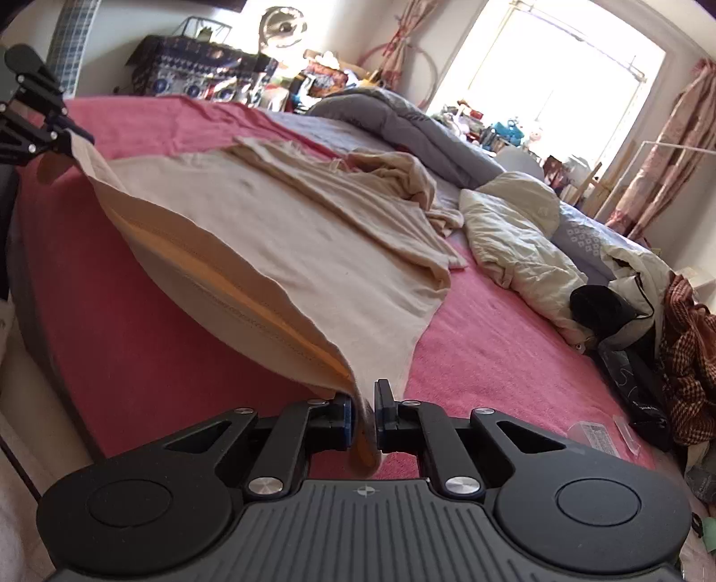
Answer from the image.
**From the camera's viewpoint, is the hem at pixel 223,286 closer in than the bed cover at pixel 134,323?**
Yes

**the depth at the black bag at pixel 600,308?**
516 millimeters

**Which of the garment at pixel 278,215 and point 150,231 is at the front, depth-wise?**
Point 150,231

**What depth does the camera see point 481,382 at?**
308 millimeters

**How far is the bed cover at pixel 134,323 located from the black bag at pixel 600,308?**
679 millimeters

